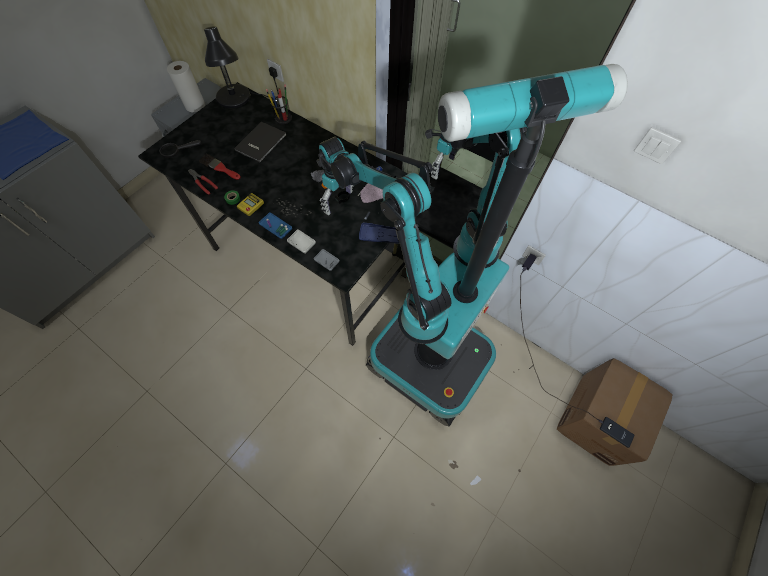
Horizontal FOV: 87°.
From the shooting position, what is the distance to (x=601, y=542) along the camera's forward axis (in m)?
1.904

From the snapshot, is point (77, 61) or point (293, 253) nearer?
point (293, 253)

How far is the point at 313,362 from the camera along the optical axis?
227.6 centimetres

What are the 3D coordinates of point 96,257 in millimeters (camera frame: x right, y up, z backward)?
(-1654, 175, -2346)

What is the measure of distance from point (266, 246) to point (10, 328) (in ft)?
4.918

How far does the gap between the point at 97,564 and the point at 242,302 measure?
54.20 inches

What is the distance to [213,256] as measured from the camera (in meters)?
2.579

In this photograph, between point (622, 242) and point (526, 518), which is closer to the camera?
point (622, 242)

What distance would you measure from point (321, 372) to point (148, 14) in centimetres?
221.6

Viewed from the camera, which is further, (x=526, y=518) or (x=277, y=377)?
(x=277, y=377)

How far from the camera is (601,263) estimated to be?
1596mm

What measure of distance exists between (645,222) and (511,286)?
789mm

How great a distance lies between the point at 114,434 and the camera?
208.5 centimetres

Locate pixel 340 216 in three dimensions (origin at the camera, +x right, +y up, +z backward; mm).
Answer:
(-187, 307, -1752)

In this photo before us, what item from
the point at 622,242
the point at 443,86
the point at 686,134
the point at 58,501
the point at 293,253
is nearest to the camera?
the point at 686,134

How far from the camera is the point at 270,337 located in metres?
2.339

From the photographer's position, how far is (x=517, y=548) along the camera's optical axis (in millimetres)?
1888

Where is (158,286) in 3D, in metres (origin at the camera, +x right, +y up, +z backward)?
(-1.369, 0.009, -2.476)

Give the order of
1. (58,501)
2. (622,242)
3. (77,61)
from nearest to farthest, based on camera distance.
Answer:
(622,242)
(58,501)
(77,61)

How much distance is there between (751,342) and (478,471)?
4.096 feet

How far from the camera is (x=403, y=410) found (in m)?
2.164

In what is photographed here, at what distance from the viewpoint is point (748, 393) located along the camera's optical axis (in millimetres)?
1624

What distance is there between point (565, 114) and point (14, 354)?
2910 mm
